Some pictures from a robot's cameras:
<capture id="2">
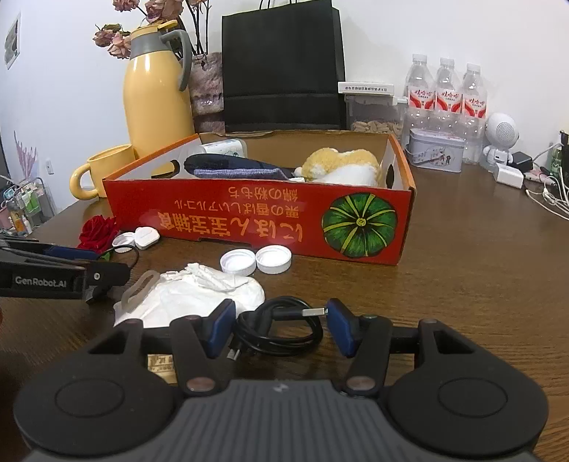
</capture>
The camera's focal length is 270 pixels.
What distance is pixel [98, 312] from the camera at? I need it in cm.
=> Maybe 18.6 cm.
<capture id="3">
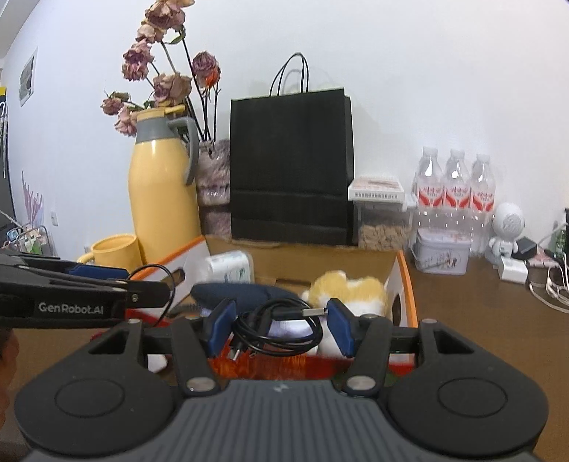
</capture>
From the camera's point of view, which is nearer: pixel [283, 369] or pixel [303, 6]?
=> Pixel [283, 369], by the look of it.
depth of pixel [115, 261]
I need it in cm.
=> Maybe 41.1 cm.
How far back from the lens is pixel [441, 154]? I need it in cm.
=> I'd estimate 50.9 cm.
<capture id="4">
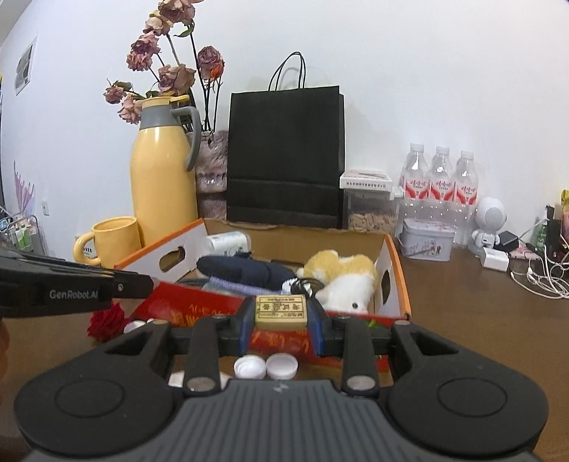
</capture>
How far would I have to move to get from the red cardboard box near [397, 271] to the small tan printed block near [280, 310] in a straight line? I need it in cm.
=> 20.9 cm
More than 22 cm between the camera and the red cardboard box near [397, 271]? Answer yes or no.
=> Yes
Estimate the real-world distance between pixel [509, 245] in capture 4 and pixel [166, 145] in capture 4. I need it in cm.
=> I'd say 78.5 cm.
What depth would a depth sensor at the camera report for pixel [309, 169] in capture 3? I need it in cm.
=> Roughly 51.1 cm from the viewpoint.
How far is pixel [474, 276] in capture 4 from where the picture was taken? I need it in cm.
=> Pixel [474, 276] in capture 4 sits about 41.7 cm away.
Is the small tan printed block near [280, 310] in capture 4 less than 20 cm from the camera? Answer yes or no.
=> Yes
